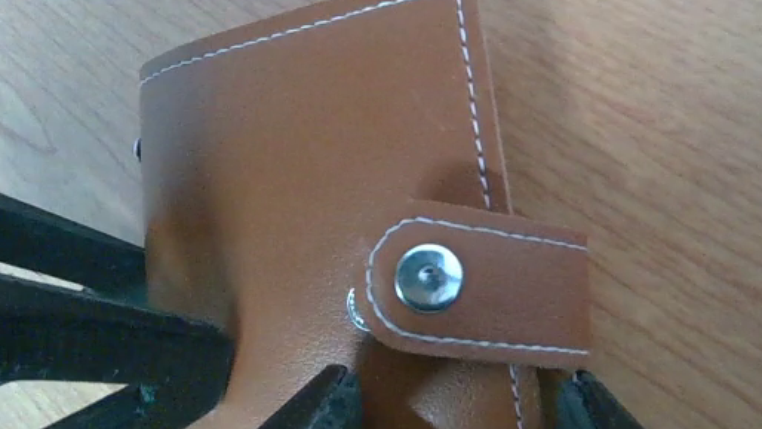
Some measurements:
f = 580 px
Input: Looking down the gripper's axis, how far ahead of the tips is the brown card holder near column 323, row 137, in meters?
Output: Something like 0.028 m.
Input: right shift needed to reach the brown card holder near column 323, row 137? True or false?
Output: False
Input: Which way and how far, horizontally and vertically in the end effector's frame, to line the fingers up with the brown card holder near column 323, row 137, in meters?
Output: It's 0.026 m left and 0.034 m up in the gripper's frame.
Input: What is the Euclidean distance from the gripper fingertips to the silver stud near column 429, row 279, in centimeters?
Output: Around 2.5 cm, I'd say.
